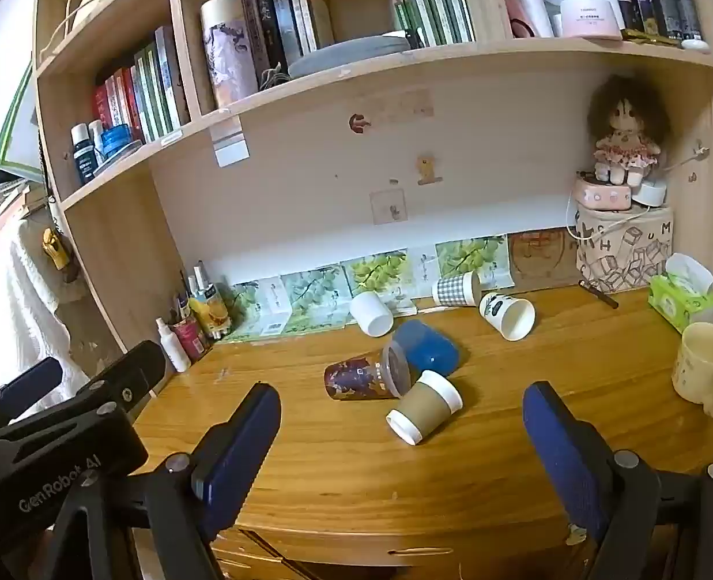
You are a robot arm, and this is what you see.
Q1. Say the depth of the brown paper cup at (x=424, y=406). In cm, please.
A1. 41.6

Q2. camera to the spot at (x=344, y=58) longer than camera to the dark printed cup at (x=366, y=373)?
A2. No.

